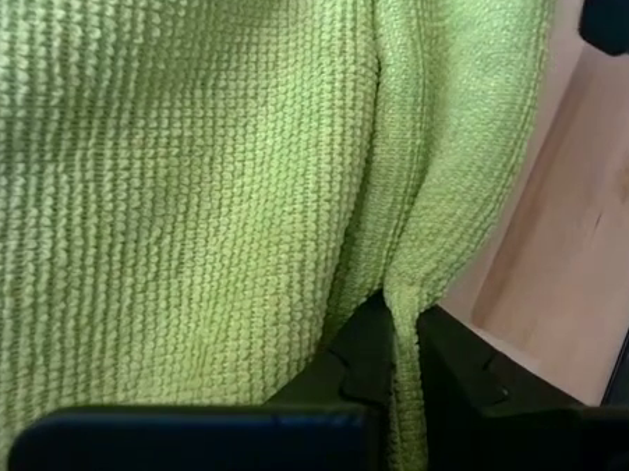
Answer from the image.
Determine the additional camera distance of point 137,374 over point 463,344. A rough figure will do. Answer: about 2 centimeters
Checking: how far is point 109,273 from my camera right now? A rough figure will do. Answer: about 10 centimeters
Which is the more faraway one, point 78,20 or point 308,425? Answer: point 78,20
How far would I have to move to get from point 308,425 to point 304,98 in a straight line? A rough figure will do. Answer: about 8 centimeters
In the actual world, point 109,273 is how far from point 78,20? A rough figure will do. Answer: about 5 centimeters
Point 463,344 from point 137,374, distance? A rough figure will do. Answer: about 7 centimeters
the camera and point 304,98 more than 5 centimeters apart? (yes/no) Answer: yes
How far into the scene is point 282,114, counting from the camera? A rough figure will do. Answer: about 10 centimeters
